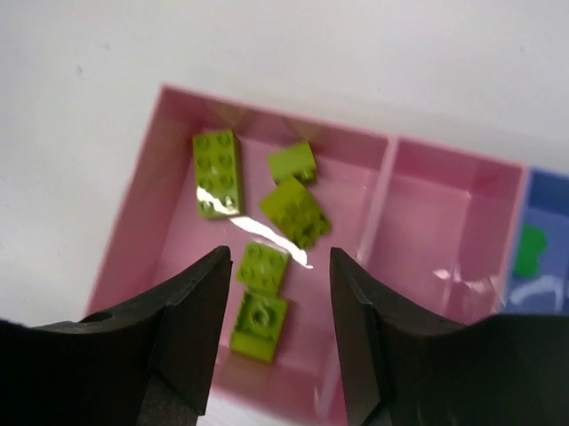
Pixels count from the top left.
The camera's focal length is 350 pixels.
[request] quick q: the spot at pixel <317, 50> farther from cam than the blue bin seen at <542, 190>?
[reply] yes
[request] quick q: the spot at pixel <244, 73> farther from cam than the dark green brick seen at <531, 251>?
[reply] yes
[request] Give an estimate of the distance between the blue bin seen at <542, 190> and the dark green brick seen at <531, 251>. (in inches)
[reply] 1.5 in
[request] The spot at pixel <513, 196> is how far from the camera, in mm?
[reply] 193 mm
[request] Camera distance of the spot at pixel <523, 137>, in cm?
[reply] 26.2 cm
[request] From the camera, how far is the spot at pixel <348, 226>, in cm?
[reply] 26.2 cm
